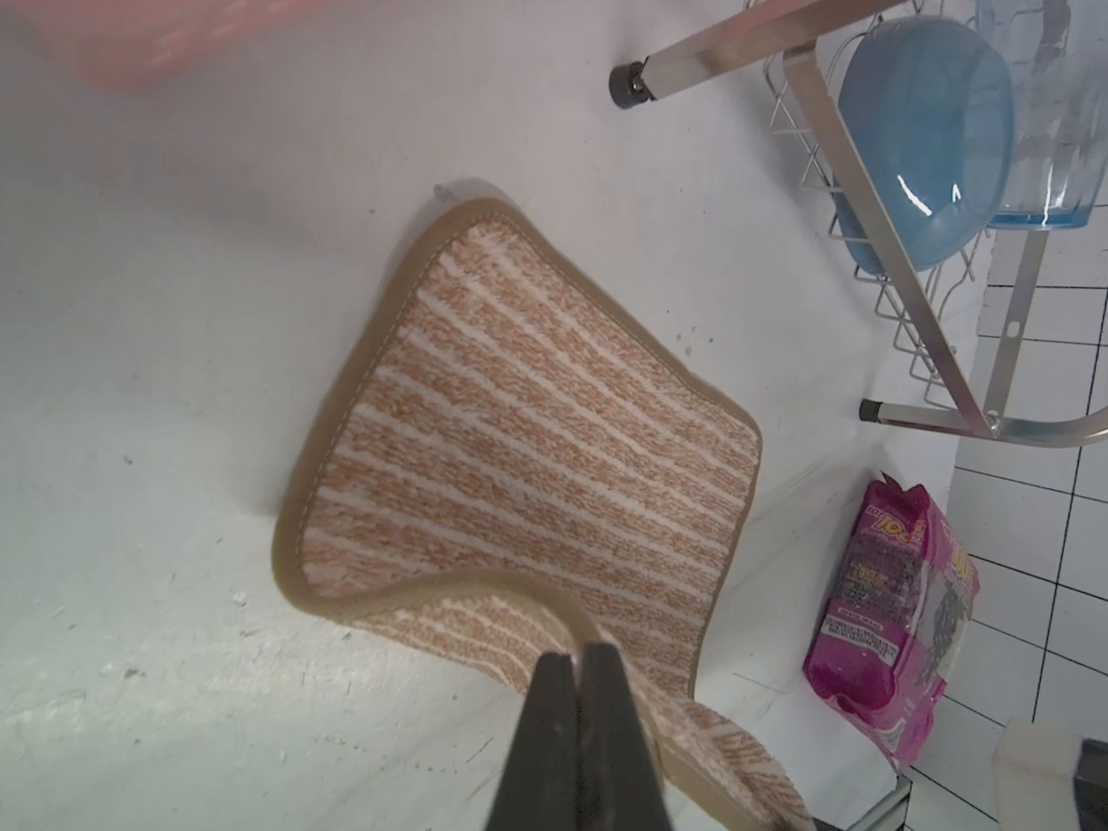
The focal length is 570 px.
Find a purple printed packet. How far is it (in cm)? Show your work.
Position in the image: (879, 663)
Edges: (857, 726), (936, 505)
Apparent span = √((936 - 857)² + (726 - 505)²) = 235 px
True span ≈ 15.3 cm
Distance = focal length · true span / apparent span = 570 · 15.3 / 235 = 37.1 cm
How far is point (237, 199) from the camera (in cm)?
15.4
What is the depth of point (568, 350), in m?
0.237
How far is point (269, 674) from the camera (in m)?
0.176
